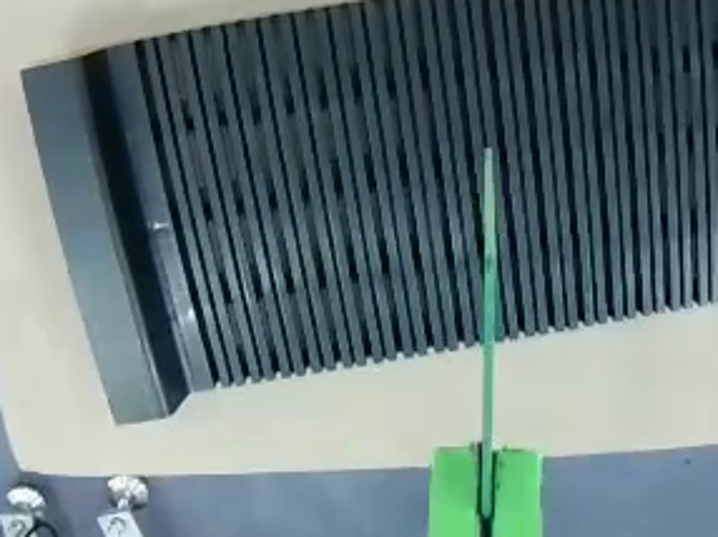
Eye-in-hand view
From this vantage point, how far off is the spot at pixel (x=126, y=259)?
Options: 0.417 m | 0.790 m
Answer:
0.417 m
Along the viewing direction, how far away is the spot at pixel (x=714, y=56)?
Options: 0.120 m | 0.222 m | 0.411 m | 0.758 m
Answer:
0.411 m
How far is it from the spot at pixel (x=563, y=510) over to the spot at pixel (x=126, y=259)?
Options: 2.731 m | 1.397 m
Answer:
1.397 m
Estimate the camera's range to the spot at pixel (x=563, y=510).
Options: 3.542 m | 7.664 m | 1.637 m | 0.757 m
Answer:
1.637 m
